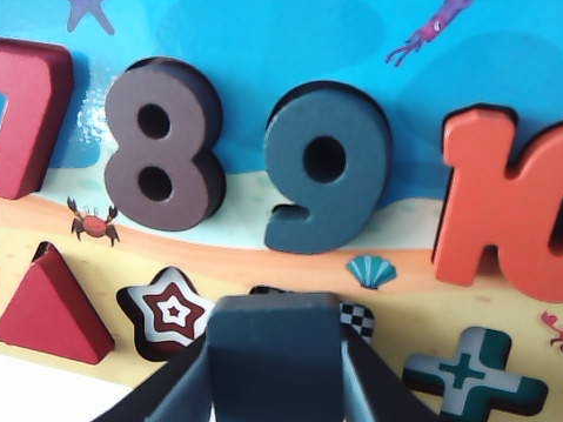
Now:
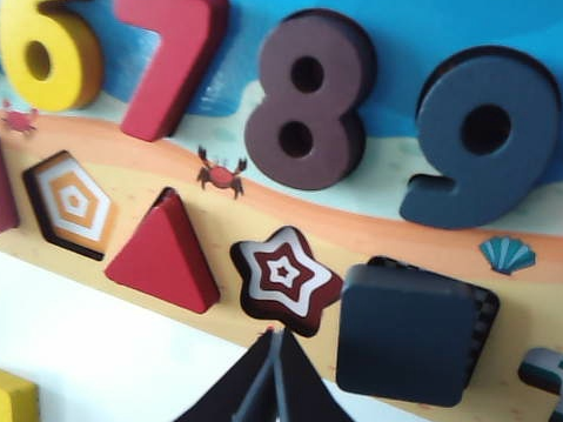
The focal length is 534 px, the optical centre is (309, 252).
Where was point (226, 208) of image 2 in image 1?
[106, 256]
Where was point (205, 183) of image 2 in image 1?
[80, 234]
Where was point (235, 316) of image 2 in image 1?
[133, 362]
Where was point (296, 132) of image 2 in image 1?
[155, 176]
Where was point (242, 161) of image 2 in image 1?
[112, 208]
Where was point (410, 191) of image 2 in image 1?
[271, 221]
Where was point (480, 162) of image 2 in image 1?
[326, 189]
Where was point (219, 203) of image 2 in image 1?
[98, 252]
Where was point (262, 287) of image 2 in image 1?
[157, 329]
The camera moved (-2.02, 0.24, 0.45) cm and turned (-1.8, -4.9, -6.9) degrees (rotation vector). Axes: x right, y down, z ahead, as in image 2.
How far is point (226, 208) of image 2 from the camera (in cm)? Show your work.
Same point in image 1: (106, 256)
Lens distortion: small
Without the rotation = (106, 256) rotated by (1.8, 4.9, 6.9) degrees = (158, 218)
Disparity in x = 158 − 226 = -68 px
Pixels from centre = 158 − 309 = -151 px
Depth = (focal length × move right − pixels from centre × move ahead) ÷ disparity = (534 × (-2.02) − (-151) × 0.45) ÷ (-68) = (-1078.68 − (-67.95)) ÷ (-68) = -1010.73 ÷ (-68) = 14.9 cm
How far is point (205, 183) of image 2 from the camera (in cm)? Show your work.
Same point in image 1: (80, 234)
Lens distortion: small
Without the rotation = (80, 234) rotated by (1.8, 4.9, 6.9) degrees = (136, 194)
Disparity in x = 136 − 205 = -69 px
Pixels from centre = 136 − 309 = -173 px
Depth = (focal length × move right − pixels from centre × move ahead) ÷ disparity = (534 × (-2.02) − (-173) × 0.45) ÷ (-69) = (-1078.68 − (-77.85)) ÷ (-69) = -1000.83 ÷ (-69) = 14.5 cm
